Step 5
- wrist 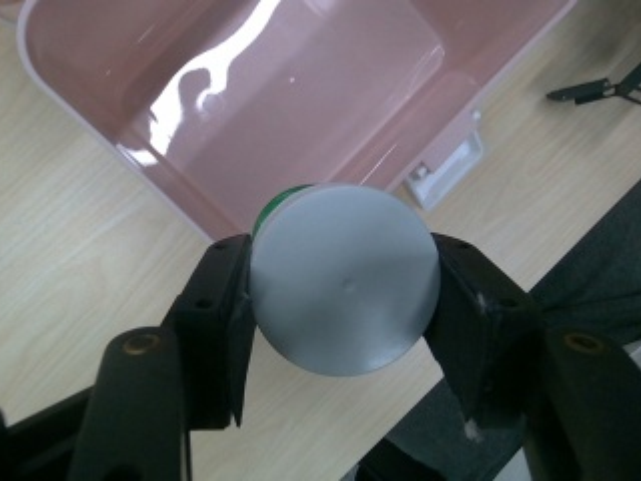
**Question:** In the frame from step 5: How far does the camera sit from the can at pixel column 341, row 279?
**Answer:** 8.9cm.

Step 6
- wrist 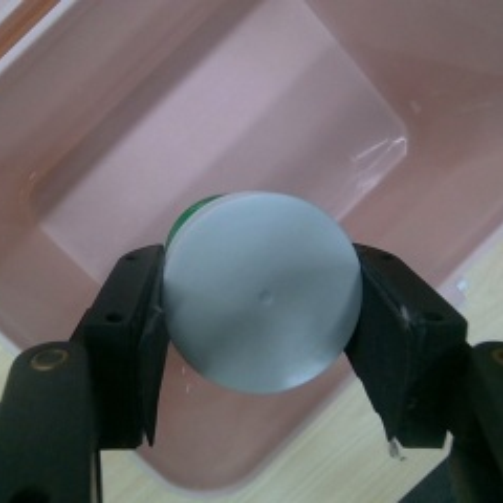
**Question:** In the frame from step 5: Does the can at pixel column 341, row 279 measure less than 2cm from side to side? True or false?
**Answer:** false

